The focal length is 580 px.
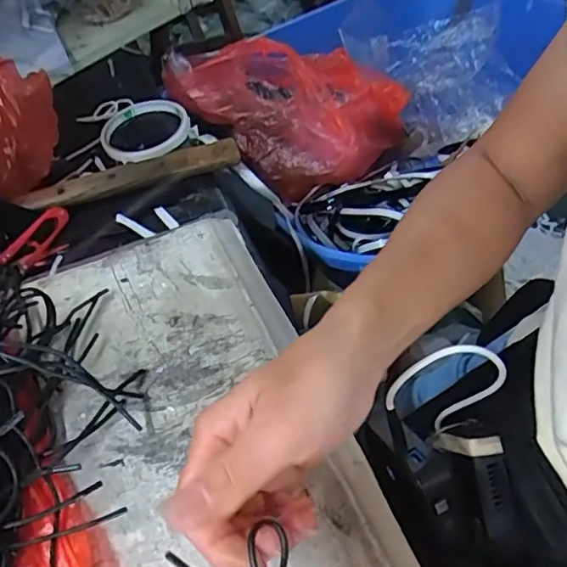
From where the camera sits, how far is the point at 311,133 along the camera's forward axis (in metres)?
0.70

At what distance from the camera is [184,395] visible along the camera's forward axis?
0.34 m

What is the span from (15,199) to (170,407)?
0.25 meters

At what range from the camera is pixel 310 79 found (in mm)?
681

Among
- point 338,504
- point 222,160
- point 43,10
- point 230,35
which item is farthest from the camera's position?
point 230,35

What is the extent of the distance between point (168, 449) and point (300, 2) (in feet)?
6.99

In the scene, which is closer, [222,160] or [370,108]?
[222,160]

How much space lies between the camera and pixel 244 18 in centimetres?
211.3

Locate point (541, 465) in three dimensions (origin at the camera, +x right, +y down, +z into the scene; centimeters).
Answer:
(14.6, 10.3, 32.7)

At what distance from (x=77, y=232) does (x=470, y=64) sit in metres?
0.57

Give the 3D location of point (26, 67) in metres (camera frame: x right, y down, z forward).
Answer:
(-0.297, -0.250, 0.666)

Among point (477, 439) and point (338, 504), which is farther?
point (477, 439)

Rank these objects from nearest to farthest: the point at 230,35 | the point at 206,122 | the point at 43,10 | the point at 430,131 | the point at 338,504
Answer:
1. the point at 338,504
2. the point at 43,10
3. the point at 206,122
4. the point at 430,131
5. the point at 230,35

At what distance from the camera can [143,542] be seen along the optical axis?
0.29 metres

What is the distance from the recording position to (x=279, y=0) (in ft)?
7.20

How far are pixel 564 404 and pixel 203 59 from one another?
59.1cm

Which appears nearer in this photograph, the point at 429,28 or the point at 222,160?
the point at 222,160

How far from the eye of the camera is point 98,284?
0.41 metres

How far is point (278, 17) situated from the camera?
212.3 centimetres

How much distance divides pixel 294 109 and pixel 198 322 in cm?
40.6

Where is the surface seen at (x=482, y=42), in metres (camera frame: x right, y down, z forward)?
(0.259, -0.314, 0.750)

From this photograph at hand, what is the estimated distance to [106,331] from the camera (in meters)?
0.38

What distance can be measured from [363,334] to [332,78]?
2.051 feet
